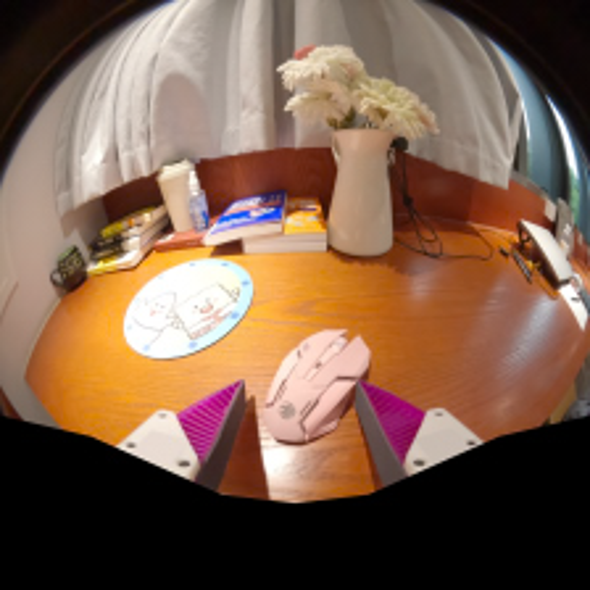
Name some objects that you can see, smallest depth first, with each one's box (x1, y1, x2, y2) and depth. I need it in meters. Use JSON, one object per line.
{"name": "pink computer mouse", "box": [261, 329, 371, 443], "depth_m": 0.164}
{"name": "white flower", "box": [284, 92, 345, 124], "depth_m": 0.240}
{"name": "round mouse pad", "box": [124, 261, 253, 358], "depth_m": 0.300}
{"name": "white vase", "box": [327, 129, 395, 255], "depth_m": 0.349}
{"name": "white paper cup", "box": [158, 161, 195, 232], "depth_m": 0.384}
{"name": "book", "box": [87, 232, 161, 277], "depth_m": 0.401}
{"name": "book", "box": [203, 190, 287, 245], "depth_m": 0.411}
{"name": "clear spray bottle", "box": [190, 169, 208, 232], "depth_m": 0.414}
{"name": "book", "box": [90, 216, 169, 261], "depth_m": 0.417}
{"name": "book", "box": [100, 205, 166, 240], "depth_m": 0.418}
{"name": "book", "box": [242, 198, 327, 253], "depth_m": 0.423}
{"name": "book", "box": [153, 216, 219, 253], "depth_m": 0.437}

